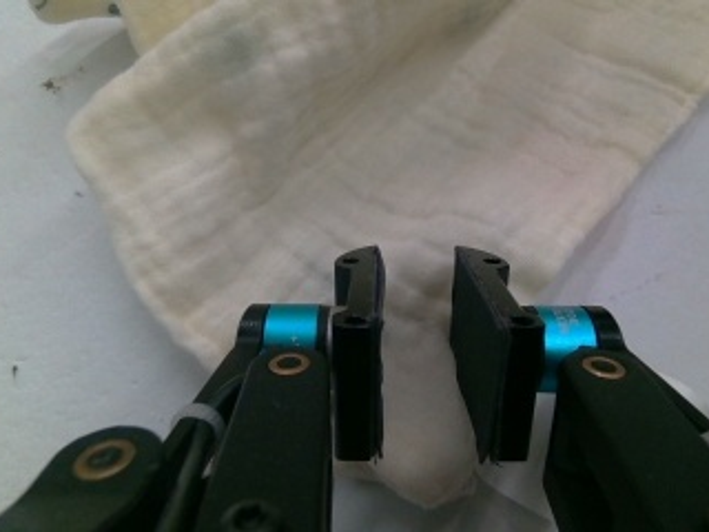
Question: Pixel <519, 490> vs pixel <388, 129>: is the first one nearer the camera? Reply YES or NO.
Answer: YES

Question: What depth would a depth sensor at the camera report for pixel <23, 240>? Round it.
Answer: 0.13 m

Question: Pixel <388, 129> and pixel <23, 240>: distance? Round it.
Answer: 0.10 m

Question: Could you work out the distance between pixel <298, 289> and pixel <442, 338>? Round it.
Answer: 0.03 m

Question: What's farther from the viewpoint: pixel <579, 426> or pixel <298, 289>?
Answer: pixel <298, 289>

Question: Camera distance of pixel <348, 495>? Round it.
Answer: 0.09 m

Question: distance pixel <519, 490> and pixel <348, 495>
Round it.
Answer: 0.04 m

